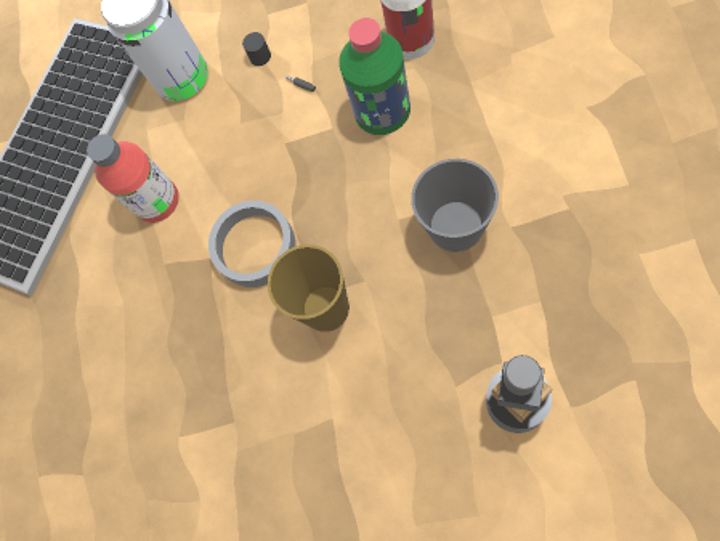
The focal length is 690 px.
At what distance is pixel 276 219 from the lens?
0.750m

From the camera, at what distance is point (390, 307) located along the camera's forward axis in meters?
0.716

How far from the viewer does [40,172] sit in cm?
81.9

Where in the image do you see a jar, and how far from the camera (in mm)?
[154,37], 722 mm

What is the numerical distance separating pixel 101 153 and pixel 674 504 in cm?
62.0

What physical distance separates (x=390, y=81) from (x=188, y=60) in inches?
9.95

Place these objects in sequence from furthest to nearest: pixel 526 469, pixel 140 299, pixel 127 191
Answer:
pixel 140 299
pixel 127 191
pixel 526 469

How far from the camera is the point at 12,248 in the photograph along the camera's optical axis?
78.9cm

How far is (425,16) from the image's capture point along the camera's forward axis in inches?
29.33

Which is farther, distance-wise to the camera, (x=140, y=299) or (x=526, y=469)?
(x=140, y=299)

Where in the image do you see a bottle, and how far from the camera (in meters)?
[376, 77], 0.680 meters

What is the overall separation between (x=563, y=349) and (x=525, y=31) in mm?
362

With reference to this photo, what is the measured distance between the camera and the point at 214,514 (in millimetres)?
677

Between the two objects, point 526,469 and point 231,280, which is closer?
point 526,469

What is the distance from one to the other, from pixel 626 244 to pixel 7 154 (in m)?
0.722

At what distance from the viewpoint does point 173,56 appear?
761mm

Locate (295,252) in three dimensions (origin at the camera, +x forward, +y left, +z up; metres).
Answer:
(0.650, 0.061, 0.017)

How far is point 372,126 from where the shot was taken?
76.1cm

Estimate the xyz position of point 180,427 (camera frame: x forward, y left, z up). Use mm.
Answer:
(709, 187, -164)
